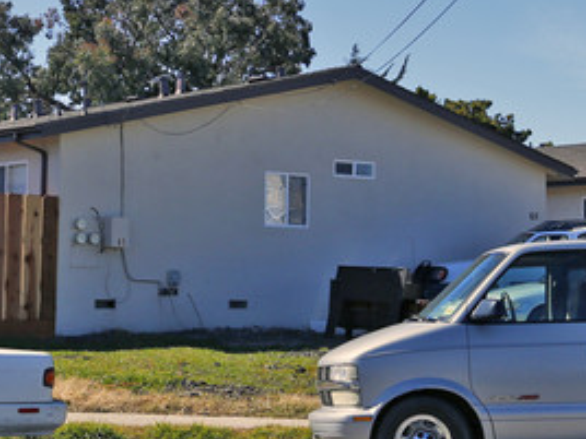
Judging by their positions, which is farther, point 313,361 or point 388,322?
point 388,322

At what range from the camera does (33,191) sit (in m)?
22.0

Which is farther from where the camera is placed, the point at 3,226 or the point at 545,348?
the point at 3,226

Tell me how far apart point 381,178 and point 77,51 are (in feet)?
92.3

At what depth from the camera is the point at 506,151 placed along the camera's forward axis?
26259 mm

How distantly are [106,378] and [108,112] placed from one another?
656 cm

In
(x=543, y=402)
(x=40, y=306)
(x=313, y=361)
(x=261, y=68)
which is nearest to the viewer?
(x=543, y=402)

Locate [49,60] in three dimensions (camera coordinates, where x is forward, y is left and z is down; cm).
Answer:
(5432, 1016, -666)

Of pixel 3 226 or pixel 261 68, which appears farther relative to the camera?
pixel 261 68

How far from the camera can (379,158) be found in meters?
24.5

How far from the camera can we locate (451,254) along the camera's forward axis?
25.3 m

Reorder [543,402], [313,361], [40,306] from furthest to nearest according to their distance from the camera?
1. [40,306]
2. [313,361]
3. [543,402]

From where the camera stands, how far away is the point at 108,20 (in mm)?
52458

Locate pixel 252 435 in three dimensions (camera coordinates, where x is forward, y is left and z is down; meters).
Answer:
(12.31, 0.38, 2.05)

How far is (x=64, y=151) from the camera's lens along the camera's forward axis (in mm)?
20916

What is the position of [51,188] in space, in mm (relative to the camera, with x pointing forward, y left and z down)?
(21368, 3954, -503)

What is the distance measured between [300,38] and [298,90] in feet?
99.9

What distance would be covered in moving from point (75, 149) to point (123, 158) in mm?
923

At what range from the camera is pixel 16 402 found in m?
10.6

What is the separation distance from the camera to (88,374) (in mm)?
16069

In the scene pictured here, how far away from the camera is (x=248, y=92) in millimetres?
22534

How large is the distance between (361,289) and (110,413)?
7.95 metres

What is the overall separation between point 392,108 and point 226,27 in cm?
2668
